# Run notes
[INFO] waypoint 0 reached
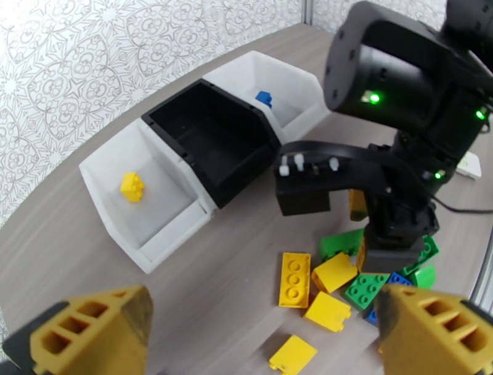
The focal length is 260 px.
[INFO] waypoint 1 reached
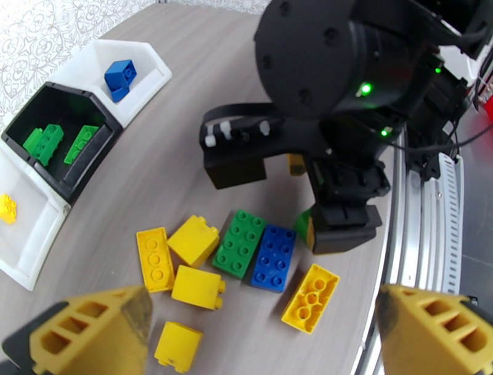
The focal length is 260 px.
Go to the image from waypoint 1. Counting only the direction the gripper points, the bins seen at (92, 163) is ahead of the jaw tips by 18 cm.
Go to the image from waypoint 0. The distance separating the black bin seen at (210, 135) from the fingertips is 36 cm.
